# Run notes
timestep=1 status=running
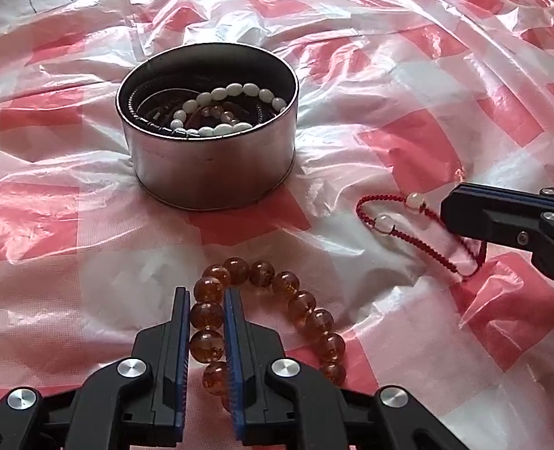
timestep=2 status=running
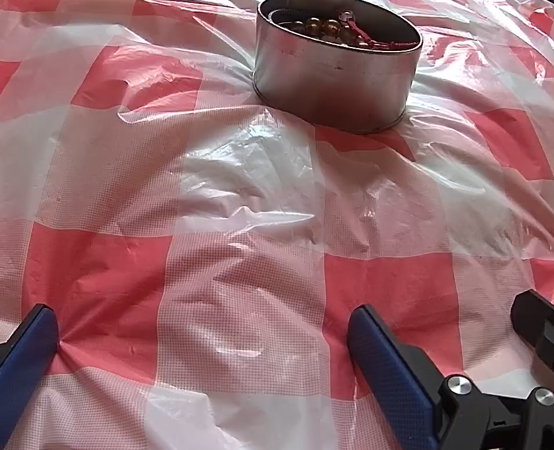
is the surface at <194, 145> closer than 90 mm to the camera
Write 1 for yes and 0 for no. 0
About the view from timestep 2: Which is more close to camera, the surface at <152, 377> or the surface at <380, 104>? the surface at <152, 377>
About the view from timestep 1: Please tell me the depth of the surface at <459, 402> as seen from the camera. approximately 129 mm
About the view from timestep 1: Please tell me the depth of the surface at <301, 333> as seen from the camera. approximately 146 mm
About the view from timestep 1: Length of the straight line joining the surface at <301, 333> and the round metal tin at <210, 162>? approximately 85 mm
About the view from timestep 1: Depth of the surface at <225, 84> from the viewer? approximately 214 mm
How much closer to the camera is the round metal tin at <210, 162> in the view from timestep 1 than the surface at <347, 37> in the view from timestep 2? 28 mm
